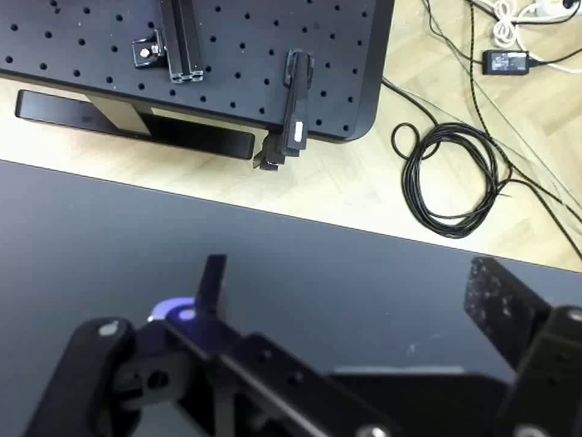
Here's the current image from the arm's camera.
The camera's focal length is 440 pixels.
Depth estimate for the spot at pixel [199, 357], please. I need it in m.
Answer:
Approx. 0.099 m
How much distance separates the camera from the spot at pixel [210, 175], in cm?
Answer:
Approx. 131.3 cm
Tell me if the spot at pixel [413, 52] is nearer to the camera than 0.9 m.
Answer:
No
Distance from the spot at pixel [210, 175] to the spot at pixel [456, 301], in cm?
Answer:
Approx. 92.3 cm
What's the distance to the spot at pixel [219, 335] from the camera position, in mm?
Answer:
Approx. 104 mm
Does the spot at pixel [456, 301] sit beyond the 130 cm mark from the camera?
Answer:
No
